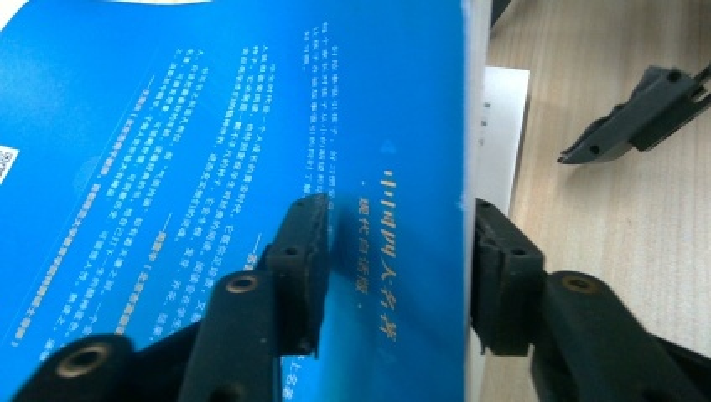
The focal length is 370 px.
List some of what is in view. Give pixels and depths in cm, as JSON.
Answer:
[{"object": "blue cover", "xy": [210, 126], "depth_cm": 14.2}]

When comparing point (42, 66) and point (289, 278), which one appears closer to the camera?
point (289, 278)

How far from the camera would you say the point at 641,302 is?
0.126 meters

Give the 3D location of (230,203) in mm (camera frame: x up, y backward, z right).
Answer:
(-1, -122, -42)

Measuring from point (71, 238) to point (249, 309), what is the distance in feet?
0.420

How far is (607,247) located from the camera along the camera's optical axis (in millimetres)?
134

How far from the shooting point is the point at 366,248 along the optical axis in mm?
92

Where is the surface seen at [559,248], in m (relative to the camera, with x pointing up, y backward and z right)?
(-0.018, -0.136, 0.077)

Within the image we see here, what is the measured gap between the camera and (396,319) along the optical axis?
0.279 feet

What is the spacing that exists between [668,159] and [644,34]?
0.063 metres

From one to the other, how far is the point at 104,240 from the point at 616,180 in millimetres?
202

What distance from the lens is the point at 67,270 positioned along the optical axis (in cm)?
14.1

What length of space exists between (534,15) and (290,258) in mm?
175

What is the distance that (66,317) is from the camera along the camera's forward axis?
135mm

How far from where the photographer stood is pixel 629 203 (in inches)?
5.43

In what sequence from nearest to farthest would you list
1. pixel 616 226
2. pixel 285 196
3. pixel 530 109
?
pixel 285 196, pixel 616 226, pixel 530 109

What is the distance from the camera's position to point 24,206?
6.08 inches

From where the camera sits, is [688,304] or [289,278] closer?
[289,278]
